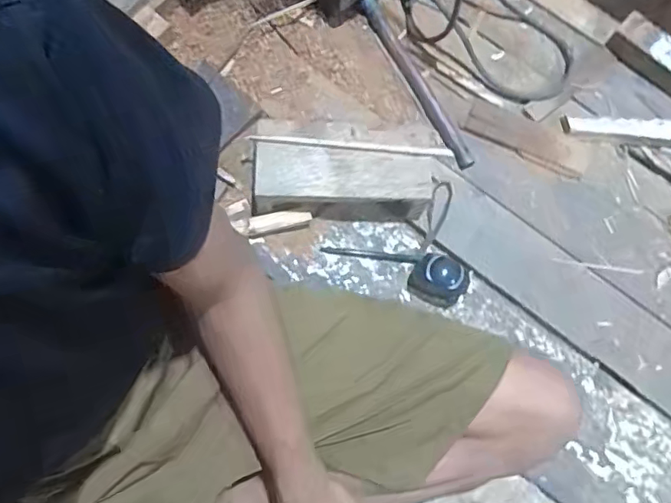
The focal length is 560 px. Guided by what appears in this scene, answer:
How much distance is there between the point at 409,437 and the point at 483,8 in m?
0.67

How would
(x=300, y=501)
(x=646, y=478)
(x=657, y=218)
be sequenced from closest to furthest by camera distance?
(x=300, y=501) < (x=646, y=478) < (x=657, y=218)

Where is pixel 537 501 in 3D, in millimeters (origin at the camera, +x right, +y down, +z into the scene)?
(249, 309, 689)

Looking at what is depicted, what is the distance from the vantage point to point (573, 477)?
2.285ft

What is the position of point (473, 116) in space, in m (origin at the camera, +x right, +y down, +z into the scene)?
(0.200, -0.195, 0.809)

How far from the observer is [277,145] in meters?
0.71

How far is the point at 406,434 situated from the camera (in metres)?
0.53

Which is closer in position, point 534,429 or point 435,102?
point 534,429

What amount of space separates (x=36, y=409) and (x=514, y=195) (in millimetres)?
637

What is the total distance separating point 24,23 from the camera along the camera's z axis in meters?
0.17

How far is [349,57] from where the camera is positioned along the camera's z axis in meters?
0.83

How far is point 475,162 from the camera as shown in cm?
79.4

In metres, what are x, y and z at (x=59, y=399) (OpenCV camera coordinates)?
(-0.220, 0.118, 0.446)

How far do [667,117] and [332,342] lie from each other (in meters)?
0.65

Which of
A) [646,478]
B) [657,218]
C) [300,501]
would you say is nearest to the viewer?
[300,501]

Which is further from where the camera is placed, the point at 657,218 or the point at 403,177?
the point at 657,218

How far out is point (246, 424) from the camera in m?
0.47

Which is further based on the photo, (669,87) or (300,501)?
(669,87)

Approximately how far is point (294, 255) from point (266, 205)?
81 mm

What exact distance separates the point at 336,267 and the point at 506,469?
12.63 inches

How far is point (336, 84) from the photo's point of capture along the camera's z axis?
0.81 m

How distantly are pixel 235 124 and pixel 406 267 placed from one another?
302 mm

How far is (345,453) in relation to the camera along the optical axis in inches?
21.04
